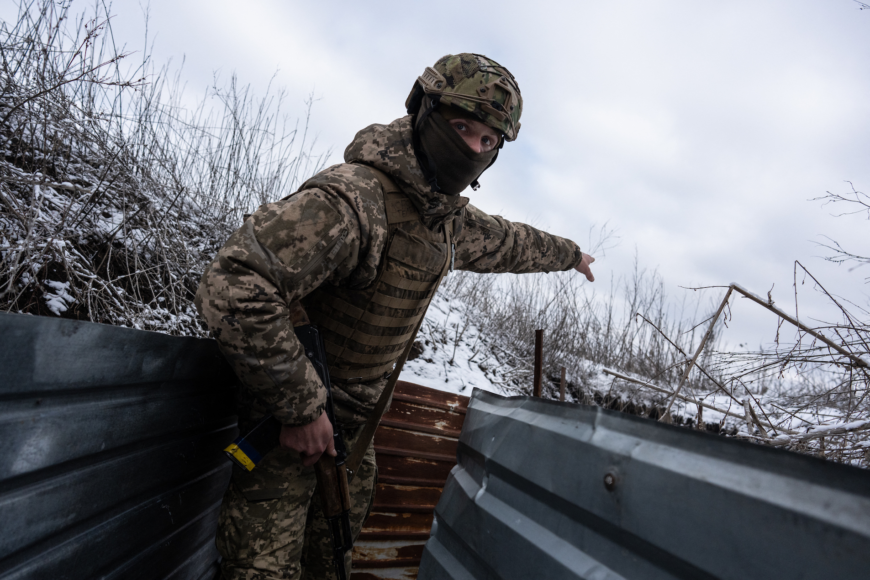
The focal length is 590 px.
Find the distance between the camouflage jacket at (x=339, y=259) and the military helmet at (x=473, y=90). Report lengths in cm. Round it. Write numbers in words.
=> fifty-five centimetres
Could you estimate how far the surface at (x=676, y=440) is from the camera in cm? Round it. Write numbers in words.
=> seventy-six centimetres
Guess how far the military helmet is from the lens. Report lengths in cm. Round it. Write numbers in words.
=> one hundred forty-three centimetres
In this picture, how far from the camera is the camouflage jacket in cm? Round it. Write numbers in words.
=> one hundred twenty-two centimetres
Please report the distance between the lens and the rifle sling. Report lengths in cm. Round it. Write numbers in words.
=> one hundred forty-seven centimetres
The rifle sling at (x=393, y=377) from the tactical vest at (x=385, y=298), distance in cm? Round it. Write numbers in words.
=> twenty-three centimetres
